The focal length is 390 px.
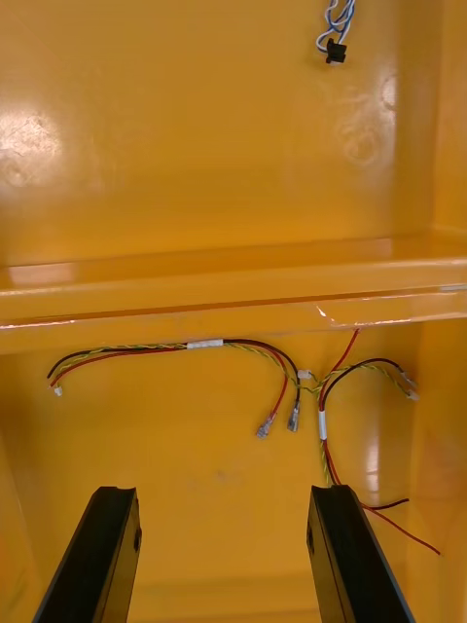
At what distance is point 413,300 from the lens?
19.0 cm

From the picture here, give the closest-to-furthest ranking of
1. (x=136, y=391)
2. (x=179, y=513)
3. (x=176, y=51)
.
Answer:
1. (x=176, y=51)
2. (x=136, y=391)
3. (x=179, y=513)

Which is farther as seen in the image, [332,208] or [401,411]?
[401,411]

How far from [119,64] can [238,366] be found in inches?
7.76

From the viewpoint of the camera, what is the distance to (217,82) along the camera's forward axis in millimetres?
219

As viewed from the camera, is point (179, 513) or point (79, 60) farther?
point (179, 513)

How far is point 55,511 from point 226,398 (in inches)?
6.33

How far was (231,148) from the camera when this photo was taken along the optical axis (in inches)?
8.99

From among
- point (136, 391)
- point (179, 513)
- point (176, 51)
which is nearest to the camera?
point (176, 51)

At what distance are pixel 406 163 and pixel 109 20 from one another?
0.190 m

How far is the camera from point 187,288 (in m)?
0.187

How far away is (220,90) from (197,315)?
0.134m

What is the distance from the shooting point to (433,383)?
0.840ft

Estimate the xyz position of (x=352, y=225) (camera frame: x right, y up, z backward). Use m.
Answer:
(0.080, 0.054, -0.242)

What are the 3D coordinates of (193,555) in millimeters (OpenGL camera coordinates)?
(-26, -195, -304)

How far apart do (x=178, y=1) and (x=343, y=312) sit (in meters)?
0.192

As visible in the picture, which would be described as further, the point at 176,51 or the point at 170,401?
the point at 170,401

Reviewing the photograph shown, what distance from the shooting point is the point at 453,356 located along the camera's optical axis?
0.236 m

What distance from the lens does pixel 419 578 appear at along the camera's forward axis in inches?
11.61

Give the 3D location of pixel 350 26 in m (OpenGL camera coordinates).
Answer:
(0.070, 0.159, -0.212)

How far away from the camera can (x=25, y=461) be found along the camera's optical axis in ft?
0.918

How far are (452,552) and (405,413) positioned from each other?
0.092 metres

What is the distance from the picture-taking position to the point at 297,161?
0.231 m
